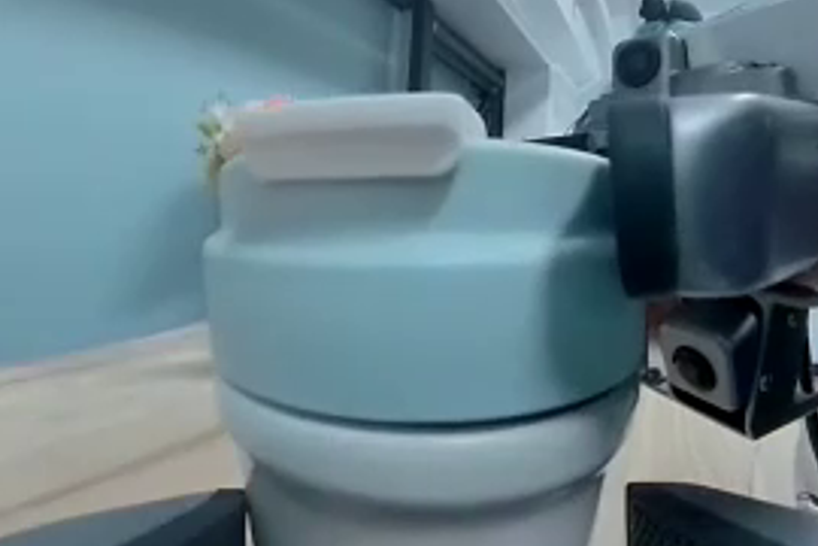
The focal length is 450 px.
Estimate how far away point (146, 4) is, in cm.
79.6
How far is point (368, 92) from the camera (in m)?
1.52
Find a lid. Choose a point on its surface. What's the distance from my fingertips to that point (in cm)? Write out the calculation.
Where the fingertips would meet: pixel (466, 485), depth ≈ 11.0 cm
Lid: pixel (398, 262), depth ≈ 5.0 cm
Forward = object depth - fingertip depth = 5.0 - 11.0 = -6.0 cm
Right of the fingertips ≈ -1.2 cm
Down from the fingertips ≈ -5.5 cm
Distance = √(forward² + right² + down²) = √((-6.0)² + (-1.2)² + (-5.5)²) = 8.2 cm
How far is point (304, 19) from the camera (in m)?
1.21
